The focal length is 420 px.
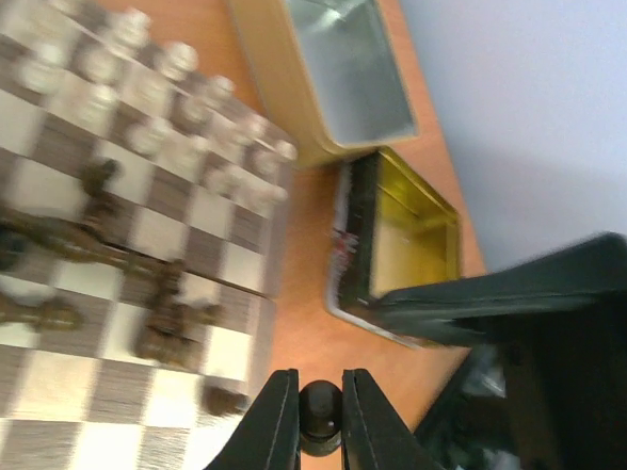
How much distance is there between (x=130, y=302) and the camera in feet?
0.74

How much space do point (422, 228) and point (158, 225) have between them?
37.2 centimetres

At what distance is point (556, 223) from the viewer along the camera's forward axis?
0.67 metres

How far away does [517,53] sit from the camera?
64.6cm

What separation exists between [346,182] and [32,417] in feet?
1.05

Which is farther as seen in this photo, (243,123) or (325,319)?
(325,319)

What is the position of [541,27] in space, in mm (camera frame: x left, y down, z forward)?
(-340, -311, 621)

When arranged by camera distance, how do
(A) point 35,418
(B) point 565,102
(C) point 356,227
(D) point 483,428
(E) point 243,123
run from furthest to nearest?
(B) point 565,102 → (D) point 483,428 → (C) point 356,227 → (E) point 243,123 → (A) point 35,418

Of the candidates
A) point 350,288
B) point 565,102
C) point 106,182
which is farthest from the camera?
point 565,102

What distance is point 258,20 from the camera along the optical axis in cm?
35.6

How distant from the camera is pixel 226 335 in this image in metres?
0.27

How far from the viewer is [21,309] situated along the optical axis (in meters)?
0.18

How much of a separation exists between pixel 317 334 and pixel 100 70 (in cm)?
25.4

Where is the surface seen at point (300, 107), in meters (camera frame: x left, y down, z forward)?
(0.011, -0.108, 0.353)

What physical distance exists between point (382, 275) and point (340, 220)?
90 millimetres

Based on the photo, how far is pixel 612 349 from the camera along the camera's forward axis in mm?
130

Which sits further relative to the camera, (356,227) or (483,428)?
(483,428)

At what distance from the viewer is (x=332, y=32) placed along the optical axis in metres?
0.49

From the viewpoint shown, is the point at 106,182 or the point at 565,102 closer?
the point at 106,182

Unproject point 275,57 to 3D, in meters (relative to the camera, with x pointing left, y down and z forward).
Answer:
(0.032, -0.150, 0.355)

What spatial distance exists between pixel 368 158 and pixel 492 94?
386 millimetres

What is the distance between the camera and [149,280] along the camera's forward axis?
0.23m

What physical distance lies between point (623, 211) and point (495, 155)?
0.20 metres
